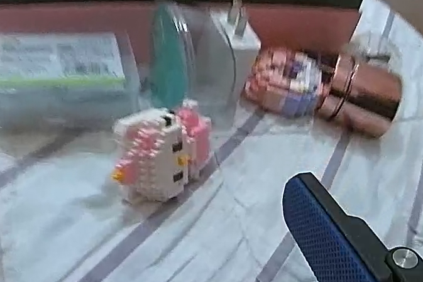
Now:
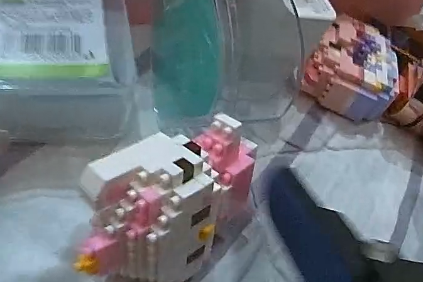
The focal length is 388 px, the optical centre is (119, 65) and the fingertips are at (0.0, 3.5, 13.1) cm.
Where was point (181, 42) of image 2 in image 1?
[165, 68]
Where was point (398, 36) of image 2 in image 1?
[325, 58]
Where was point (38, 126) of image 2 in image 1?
[83, 117]
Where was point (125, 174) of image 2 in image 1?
[136, 123]
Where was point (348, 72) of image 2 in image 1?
[278, 83]
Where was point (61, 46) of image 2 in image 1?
[97, 70]
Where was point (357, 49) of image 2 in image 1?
[287, 68]
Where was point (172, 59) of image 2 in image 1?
[160, 83]
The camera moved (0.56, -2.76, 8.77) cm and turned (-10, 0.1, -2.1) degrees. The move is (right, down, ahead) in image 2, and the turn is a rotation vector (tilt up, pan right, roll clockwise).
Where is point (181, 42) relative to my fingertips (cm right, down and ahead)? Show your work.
Match in image 1: (165, 68)
Lens distortion: small
Without the rotation = (165, 68) rotated by (10, -0.1, 2.1) degrees = (166, 1)
Disparity in y = 1 - 42 = -41 px
Pixels from centre = 1 - 65 = -64 px
Depth = (focal length * move down - pixels from centre * move ahead) / disparity = (388 * (-2.76) - (-64) * 8.77) / (-41) = (-1070.88 - (-561.28)) / (-41) = -509.6 / (-41) = 12.4 cm
Right of the camera = (x - centre x) * depth / focal length = (181 - 119) * 12.4 / 388 = 2.0 cm
Down from the camera = (y - centre y) * depth / focal length = (42 - 65) * 12.4 / 388 = -0.7 cm
From the fingertips = (right, down, depth) - fingertips = (2.0, -0.7, 12.4) - (0.0, 3.5, 13.1) = (2.0, -4.2, -0.7) cm
If I closed now, would that point be between the fingertips? no
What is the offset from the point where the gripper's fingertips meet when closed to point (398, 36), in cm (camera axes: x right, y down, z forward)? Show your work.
Match in image 1: (325, 58)
Lens distortion: too large to triangulate
Depth: about 16.0 cm
Right of the camera: about 14.3 cm
Down from the camera: about -1.5 cm
From the fingertips = (right, down, depth) - fingertips = (14.3, -1.5, 16.0) - (0.0, 3.5, 13.1) = (14.3, -5.0, 2.9) cm
If I closed now, would that point be between the fingertips? no
